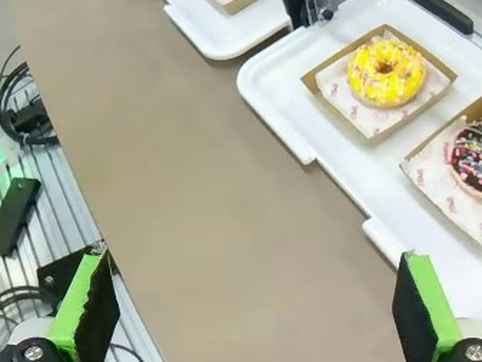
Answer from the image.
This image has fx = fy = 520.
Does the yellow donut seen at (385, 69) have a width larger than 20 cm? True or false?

False.

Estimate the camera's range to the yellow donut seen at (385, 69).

61.8 cm.

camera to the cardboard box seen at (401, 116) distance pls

57.4 cm.

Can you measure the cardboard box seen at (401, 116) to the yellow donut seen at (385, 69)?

7.3 cm.

